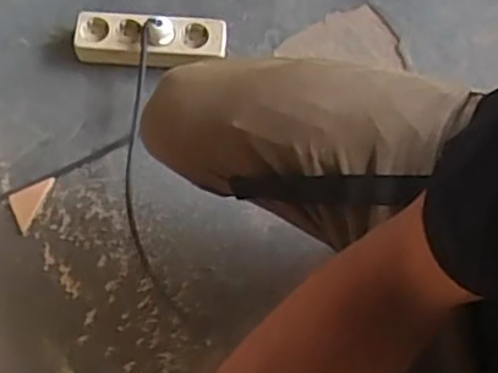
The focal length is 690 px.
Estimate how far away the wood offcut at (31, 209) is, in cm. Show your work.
Opposite edges: (55, 178), (19, 231)
True span ≈ 8.2 cm
Span in the image = √((55 - 19)² + (231 - 178)²) = 64 px
Distance from the camera = focal length × true span / span in the image = 690 × 8.2 / 64 = 88.4 cm
